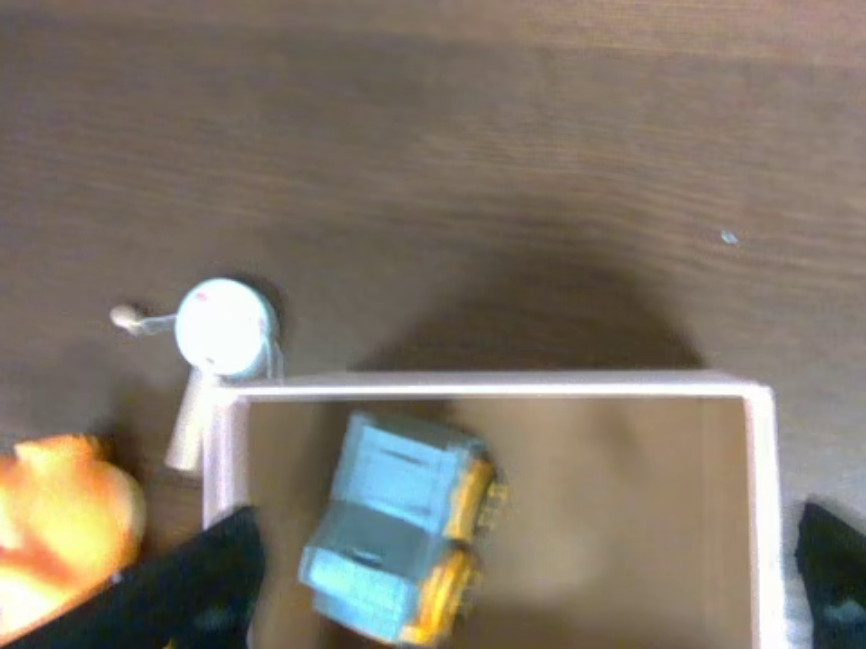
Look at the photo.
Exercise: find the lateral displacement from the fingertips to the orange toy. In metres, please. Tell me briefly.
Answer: That's 0.221 metres to the left.
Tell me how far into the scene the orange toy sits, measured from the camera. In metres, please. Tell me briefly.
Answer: Around 0.279 metres.
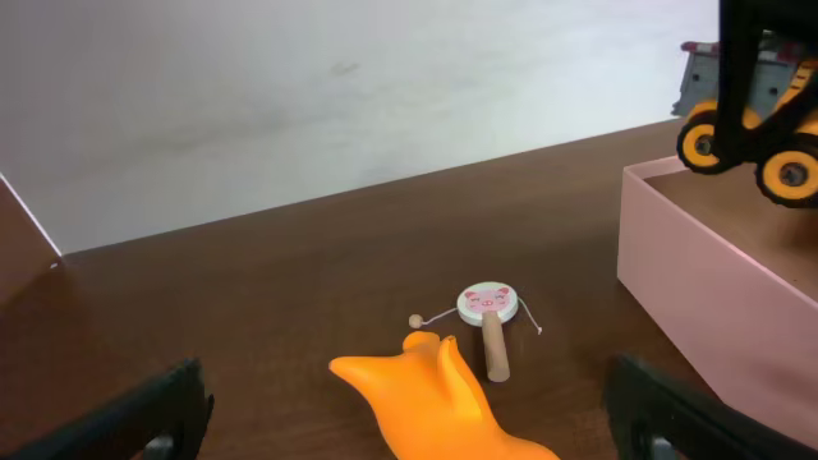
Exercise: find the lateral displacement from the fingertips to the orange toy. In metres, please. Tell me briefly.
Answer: That's 0.005 metres to the right.
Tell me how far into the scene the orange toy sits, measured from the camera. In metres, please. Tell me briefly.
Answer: Around 0.224 metres.
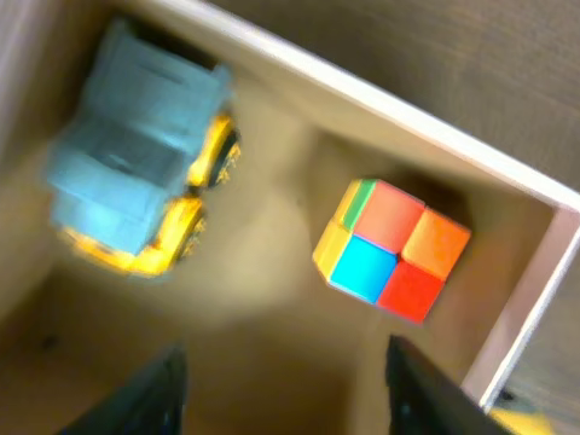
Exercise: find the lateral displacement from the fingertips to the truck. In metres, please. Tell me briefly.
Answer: That's 0.049 metres to the left.
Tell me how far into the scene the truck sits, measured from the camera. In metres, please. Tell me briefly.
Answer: Around 0.147 metres.
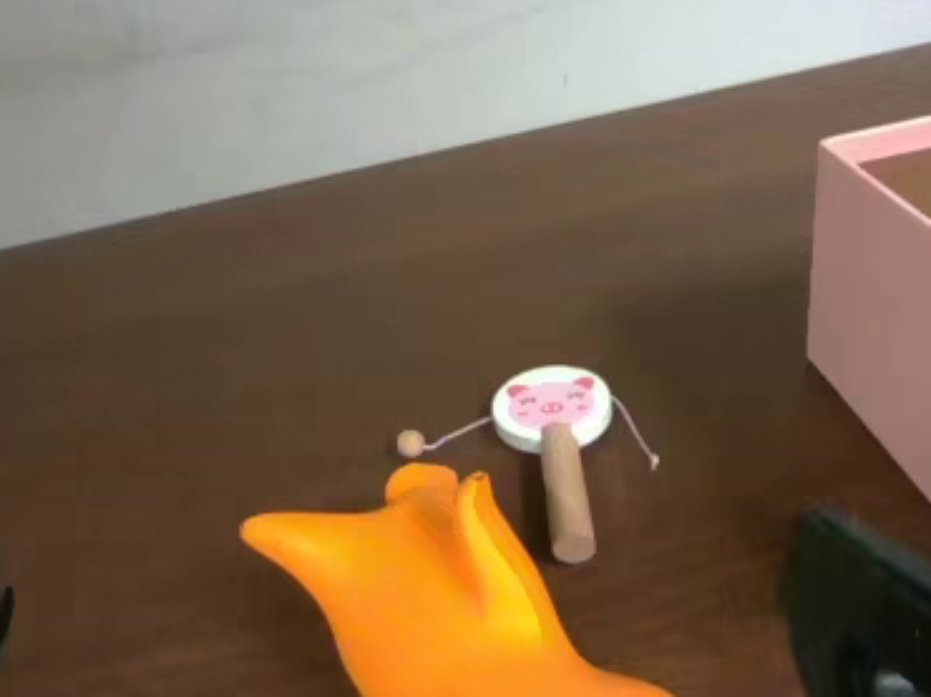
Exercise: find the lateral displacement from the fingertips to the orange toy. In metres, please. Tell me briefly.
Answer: That's 0.005 metres to the right.
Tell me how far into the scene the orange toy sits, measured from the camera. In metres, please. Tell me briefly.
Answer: Around 0.224 metres.
